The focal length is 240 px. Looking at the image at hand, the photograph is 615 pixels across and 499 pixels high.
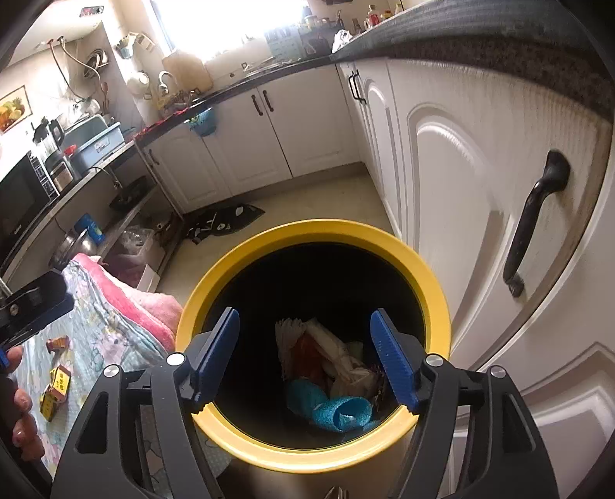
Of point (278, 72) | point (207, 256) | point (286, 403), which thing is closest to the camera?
point (286, 403)

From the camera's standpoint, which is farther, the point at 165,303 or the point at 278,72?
the point at 278,72

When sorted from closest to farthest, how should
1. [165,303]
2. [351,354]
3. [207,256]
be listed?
[165,303]
[351,354]
[207,256]

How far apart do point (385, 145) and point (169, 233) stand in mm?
1343

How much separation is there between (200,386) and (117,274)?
136.9cm

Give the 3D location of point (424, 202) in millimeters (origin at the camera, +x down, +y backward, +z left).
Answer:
(-84, -383, -209)

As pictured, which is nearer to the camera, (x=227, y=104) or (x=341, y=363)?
(x=341, y=363)

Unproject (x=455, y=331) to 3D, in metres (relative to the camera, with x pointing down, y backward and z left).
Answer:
(0.127, -0.302, -0.231)

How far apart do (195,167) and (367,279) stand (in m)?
1.376

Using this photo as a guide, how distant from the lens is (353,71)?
2.049ft

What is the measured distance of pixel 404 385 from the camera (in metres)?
0.071

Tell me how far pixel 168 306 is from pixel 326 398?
0.809 ft

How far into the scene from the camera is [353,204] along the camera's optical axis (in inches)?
46.29

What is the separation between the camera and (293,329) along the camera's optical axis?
0.362 meters

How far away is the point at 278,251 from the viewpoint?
30.0 centimetres

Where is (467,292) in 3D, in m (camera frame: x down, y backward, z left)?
(0.054, -0.251, -0.205)

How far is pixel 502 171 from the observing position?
0.441ft

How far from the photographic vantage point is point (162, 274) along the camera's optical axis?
49.69 inches

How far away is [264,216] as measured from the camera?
53.33 inches

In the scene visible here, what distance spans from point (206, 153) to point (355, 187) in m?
0.889

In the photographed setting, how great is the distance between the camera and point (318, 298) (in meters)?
0.349

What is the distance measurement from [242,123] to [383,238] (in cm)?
117.5

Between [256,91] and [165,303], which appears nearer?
[165,303]
